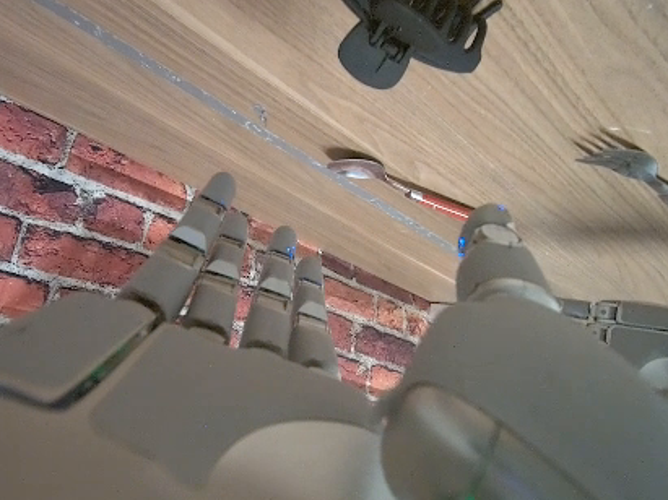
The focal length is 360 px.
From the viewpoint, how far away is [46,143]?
1.592 feet

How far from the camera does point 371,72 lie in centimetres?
19.3

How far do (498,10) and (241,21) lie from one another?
0.520 feet

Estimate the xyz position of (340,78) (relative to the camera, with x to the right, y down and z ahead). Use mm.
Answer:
(3, -119, 282)

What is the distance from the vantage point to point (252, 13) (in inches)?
9.56

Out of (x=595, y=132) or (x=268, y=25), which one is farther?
(x=595, y=132)

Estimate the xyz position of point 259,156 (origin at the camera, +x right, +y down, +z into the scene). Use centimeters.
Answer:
(-9.1, -10.2, 42.7)

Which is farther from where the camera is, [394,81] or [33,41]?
[33,41]

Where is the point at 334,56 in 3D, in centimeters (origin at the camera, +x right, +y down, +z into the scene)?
(-0.2, -12.6, 26.3)

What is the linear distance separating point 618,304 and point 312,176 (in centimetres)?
33.5

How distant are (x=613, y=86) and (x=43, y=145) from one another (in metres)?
0.636

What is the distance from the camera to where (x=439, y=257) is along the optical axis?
0.608 meters

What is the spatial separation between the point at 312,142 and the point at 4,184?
0.442m

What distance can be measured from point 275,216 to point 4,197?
391mm

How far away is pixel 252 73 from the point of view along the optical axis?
29.6 centimetres

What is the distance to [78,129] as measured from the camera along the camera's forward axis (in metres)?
0.466

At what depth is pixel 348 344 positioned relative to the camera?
714mm

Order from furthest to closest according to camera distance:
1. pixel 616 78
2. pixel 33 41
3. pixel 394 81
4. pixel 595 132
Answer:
pixel 33 41, pixel 595 132, pixel 616 78, pixel 394 81

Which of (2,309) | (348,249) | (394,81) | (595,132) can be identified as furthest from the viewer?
(348,249)

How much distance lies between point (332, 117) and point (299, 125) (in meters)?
0.038

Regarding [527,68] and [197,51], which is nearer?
[527,68]

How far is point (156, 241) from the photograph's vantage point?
1.835ft

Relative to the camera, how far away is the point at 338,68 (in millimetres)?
273
